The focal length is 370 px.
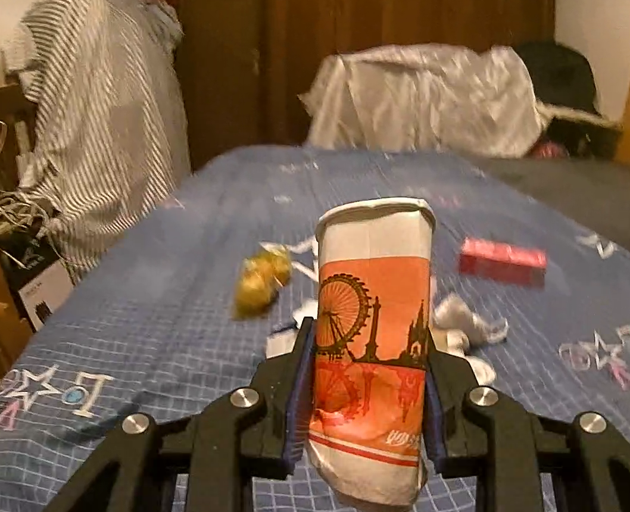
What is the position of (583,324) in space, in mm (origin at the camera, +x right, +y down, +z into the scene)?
(314, 85, 342)

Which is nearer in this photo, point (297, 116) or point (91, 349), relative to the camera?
point (91, 349)

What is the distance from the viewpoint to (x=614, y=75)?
4.048 ft

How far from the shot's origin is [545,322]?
1.166ft

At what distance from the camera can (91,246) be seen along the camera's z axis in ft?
3.312

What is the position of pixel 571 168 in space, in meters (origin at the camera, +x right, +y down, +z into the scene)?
(0.972, -0.334, 1.118)

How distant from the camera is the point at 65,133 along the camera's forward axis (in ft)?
3.257

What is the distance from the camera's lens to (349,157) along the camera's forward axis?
1133 millimetres

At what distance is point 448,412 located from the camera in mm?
72

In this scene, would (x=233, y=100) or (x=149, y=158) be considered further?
(x=233, y=100)

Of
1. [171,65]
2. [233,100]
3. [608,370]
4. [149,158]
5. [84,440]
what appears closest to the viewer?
[84,440]

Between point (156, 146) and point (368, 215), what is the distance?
66.51 inches

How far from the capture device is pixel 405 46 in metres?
1.741

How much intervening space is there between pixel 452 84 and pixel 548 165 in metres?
0.589

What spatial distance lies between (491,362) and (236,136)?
241.1cm

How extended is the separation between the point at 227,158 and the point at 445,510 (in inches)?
44.26

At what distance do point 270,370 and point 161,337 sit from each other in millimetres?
301

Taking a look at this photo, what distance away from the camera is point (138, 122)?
4.560ft

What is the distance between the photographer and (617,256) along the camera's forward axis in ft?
1.609

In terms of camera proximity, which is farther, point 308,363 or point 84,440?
point 84,440

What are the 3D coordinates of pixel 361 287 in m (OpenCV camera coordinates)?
(0.012, 0.008, 0.096)

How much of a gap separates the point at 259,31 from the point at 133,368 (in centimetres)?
242.8

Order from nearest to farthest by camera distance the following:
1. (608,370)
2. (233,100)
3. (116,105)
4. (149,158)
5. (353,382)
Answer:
(353,382) < (608,370) < (116,105) < (149,158) < (233,100)
